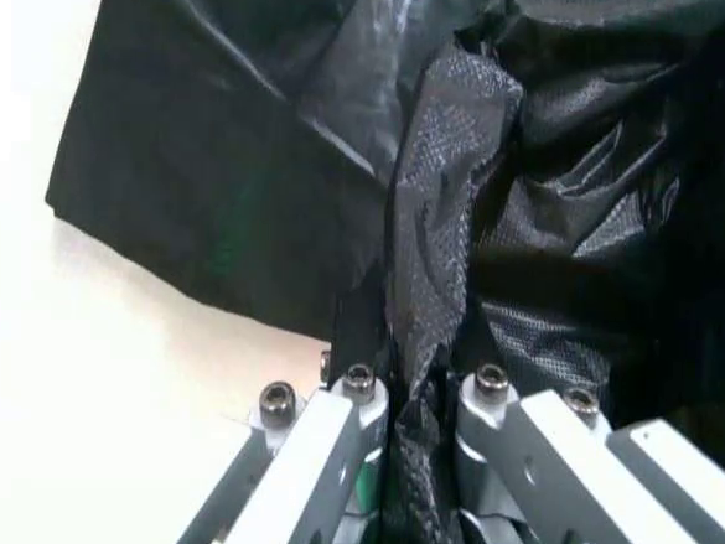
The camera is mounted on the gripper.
[INFO] sensor-to-pixel (487, 79) distance: 11.8 centimeters
[INFO] garbage bag position in the image: (456, 229)
